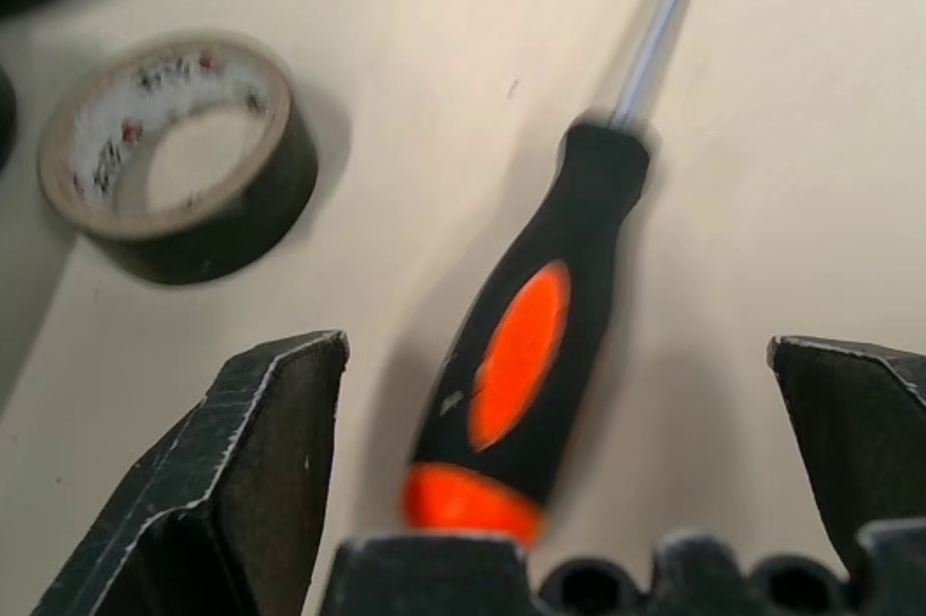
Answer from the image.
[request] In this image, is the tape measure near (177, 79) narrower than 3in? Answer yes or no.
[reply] yes
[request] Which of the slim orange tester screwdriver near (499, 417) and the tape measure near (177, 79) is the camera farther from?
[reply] Farther: the tape measure
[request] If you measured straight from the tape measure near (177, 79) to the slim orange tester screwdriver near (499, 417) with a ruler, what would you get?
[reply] About 103mm, straight-line.
